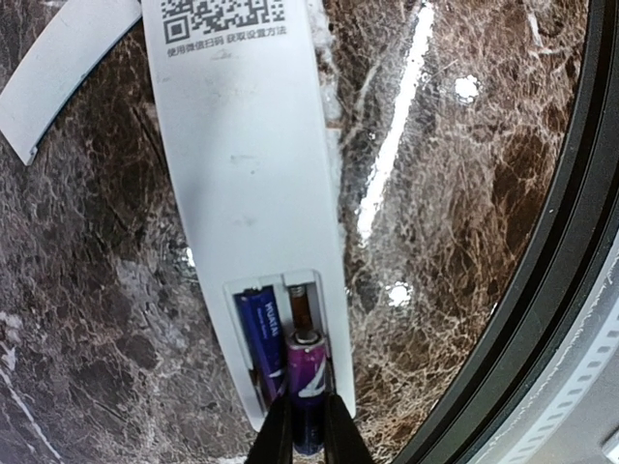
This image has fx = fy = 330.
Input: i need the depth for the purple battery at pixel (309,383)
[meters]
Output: Approximately 0.08 m.
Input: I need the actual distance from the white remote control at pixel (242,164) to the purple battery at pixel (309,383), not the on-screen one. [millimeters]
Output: Approximately 58 mm.
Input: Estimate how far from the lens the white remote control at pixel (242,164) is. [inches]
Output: Approximately 3 in.
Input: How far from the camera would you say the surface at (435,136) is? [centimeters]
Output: Approximately 9 cm.
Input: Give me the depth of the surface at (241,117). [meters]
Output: Approximately 0.06 m.
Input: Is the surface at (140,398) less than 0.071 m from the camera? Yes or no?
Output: No.
